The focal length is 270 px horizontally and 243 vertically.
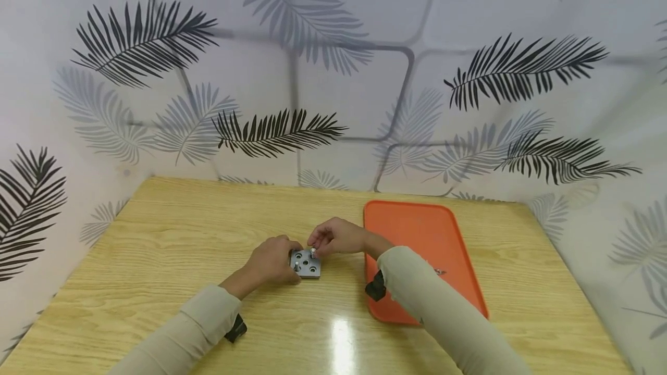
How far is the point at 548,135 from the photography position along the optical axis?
525 mm

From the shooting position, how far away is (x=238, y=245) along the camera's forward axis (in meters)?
0.576

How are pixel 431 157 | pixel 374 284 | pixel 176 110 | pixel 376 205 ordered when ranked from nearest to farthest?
1. pixel 374 284
2. pixel 176 110
3. pixel 431 157
4. pixel 376 205

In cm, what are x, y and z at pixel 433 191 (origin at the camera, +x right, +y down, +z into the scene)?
(25.8, 1.0, 68.6)

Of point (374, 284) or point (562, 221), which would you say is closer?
point (374, 284)

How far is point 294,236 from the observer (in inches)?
23.06

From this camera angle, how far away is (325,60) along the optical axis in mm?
427

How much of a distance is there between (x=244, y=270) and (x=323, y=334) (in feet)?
0.611

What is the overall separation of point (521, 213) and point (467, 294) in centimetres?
32.4

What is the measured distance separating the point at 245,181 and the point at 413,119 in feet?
1.443

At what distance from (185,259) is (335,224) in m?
0.320

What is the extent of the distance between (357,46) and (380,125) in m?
0.166

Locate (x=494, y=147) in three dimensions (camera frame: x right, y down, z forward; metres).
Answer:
(0.323, -0.090, 0.537)

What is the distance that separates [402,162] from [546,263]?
39.7 cm

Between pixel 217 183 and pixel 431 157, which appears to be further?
pixel 217 183

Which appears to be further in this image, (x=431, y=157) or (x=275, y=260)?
(x=431, y=157)

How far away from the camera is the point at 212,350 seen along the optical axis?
16.87 inches

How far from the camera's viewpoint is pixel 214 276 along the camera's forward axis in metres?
0.525

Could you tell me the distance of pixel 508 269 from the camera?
57.2 cm

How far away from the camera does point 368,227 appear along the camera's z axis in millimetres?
622

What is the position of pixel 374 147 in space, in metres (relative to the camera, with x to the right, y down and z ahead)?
(0.089, -0.095, 0.571)

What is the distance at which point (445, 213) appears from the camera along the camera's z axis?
25.54 inches

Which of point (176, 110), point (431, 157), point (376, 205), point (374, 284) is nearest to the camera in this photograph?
point (374, 284)
